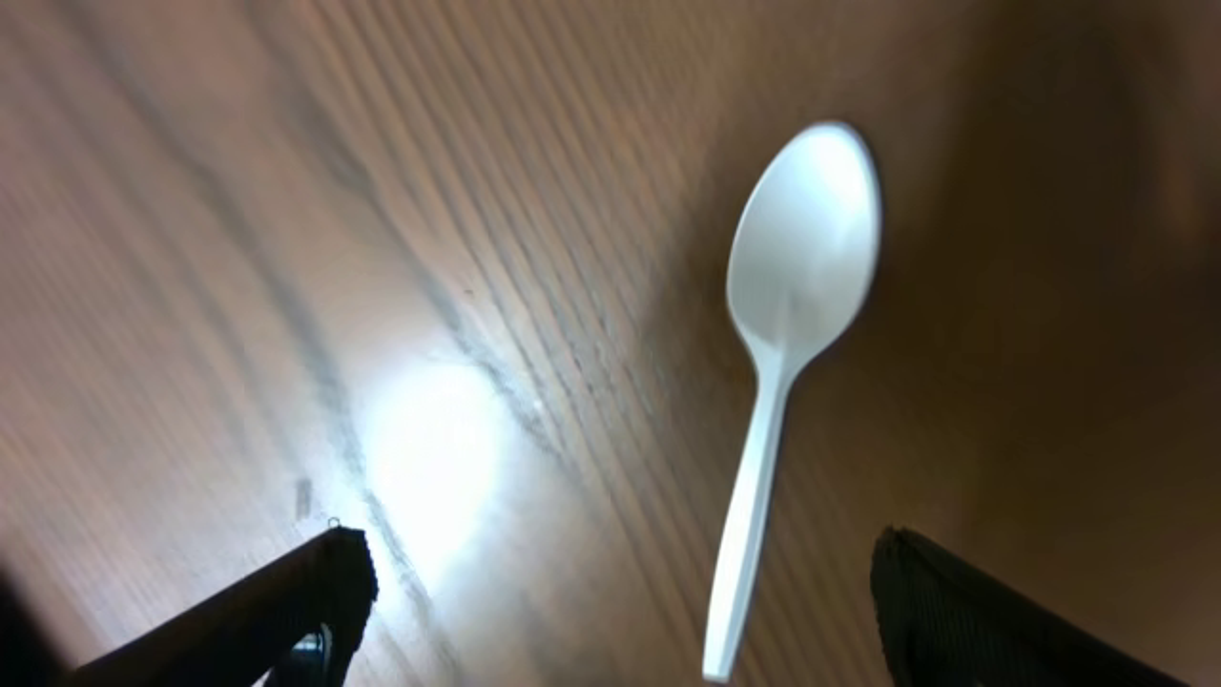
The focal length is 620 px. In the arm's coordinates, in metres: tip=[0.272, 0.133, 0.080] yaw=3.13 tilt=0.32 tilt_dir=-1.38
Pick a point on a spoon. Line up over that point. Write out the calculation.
Spoon: at (804, 256)
Where the gripper would land: (632, 413)
Offset right in the picture ≈ 0.045 m
Offset up in the picture ≈ 0.048 m
Picture right, in the arm's axes = (cos(yaw), sin(yaw)) = (cos(3.13), sin(3.13)) = (-1.000, 0.012)
Picture up, in the arm's axes = (-sin(yaw), cos(yaw)) = (-0.012, -1.000)
Move = offset right * picture right + offset up * picture up = 0.045 * (-1.000, 0.012) + 0.048 * (-0.012, -1.000) = (-0.046, -0.047) m
New position = tip + move = (0.272, 0.133) + (-0.046, -0.047) = (0.226, 0.086) m
Length of the move = sqrt((-0.046)^2 + (-0.047)^2) = 0.066 m
Already lined up (within 0.02 m)? 0.066 >= 0.02, so no
